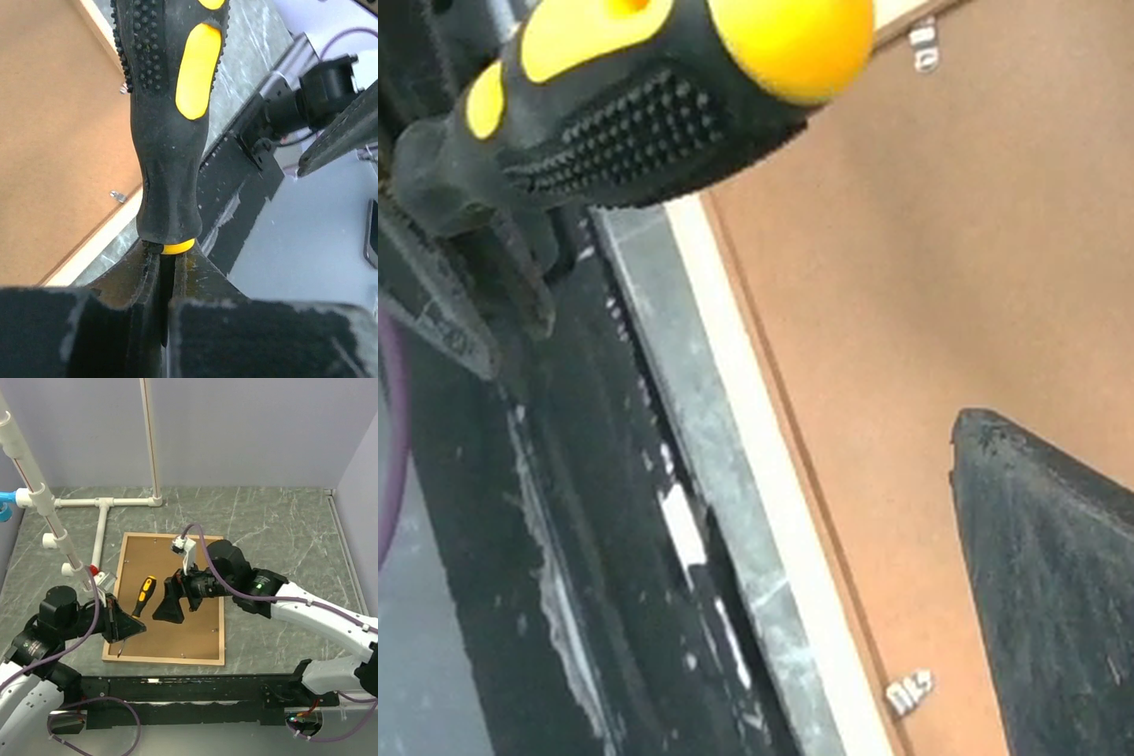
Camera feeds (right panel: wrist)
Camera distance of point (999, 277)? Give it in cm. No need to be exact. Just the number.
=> 35
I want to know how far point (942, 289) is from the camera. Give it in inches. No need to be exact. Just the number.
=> 14
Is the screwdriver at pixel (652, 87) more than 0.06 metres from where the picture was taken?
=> yes
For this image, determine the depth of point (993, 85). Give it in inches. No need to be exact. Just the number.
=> 14
